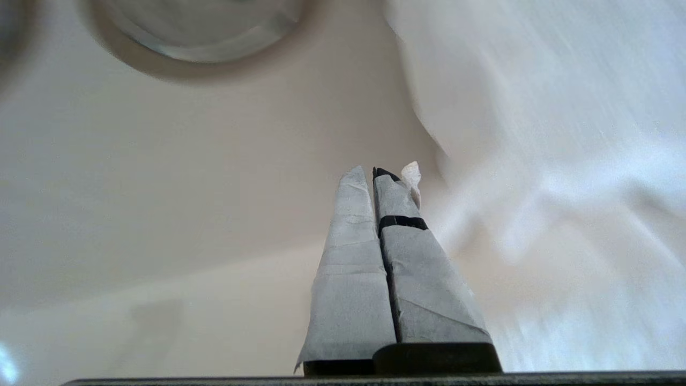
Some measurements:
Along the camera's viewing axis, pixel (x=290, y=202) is 14.9 inches out.
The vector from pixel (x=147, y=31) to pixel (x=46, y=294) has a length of 12.4 inches.
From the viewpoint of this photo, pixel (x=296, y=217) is 14.7 inches away.
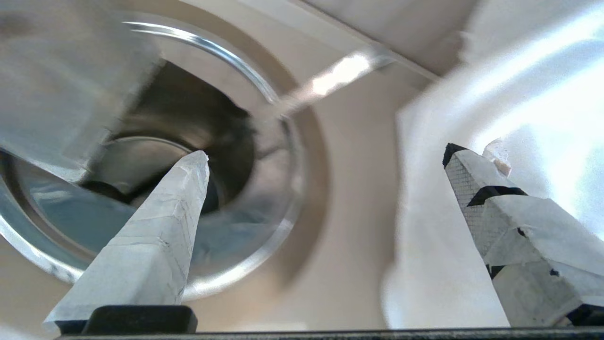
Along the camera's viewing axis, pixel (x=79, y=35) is 9.5 inches out.
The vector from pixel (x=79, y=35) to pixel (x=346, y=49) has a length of 11.7 inches.
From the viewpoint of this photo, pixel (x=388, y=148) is 16.3 inches away.
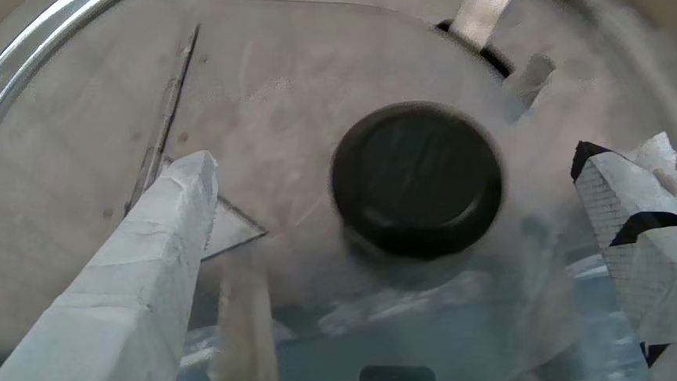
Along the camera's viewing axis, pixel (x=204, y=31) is 7.0 inches out.
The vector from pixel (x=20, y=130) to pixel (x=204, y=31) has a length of 2.7 inches.
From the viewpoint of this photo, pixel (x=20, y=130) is 6.5 inches away.
